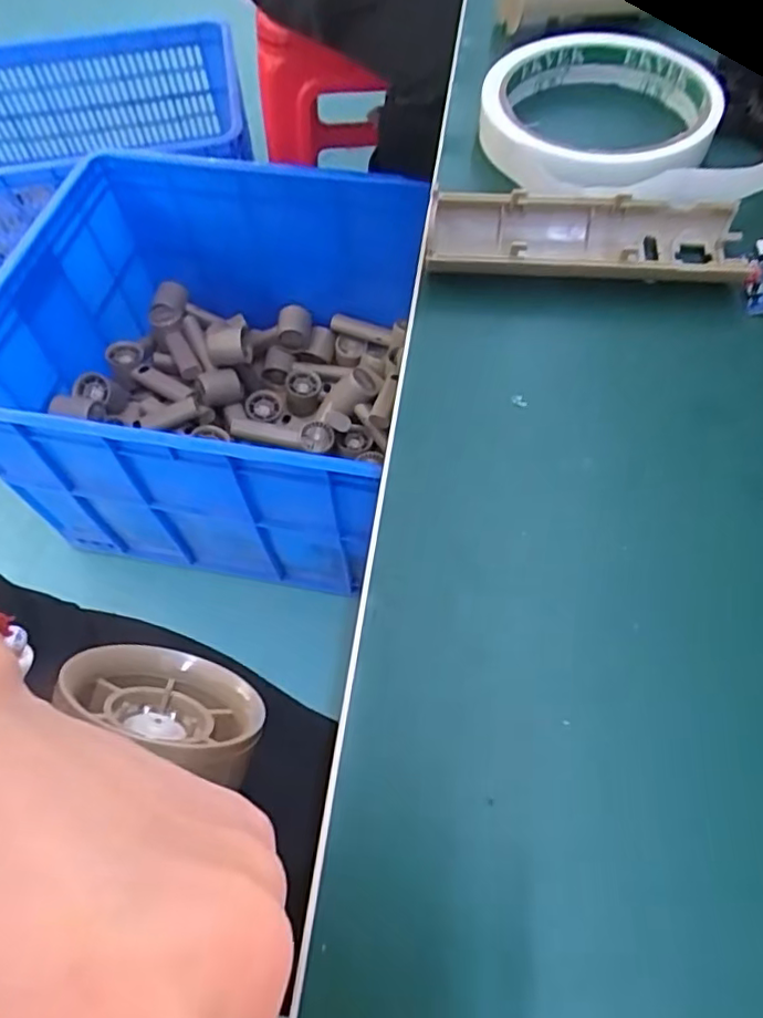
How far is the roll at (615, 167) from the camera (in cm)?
25.9
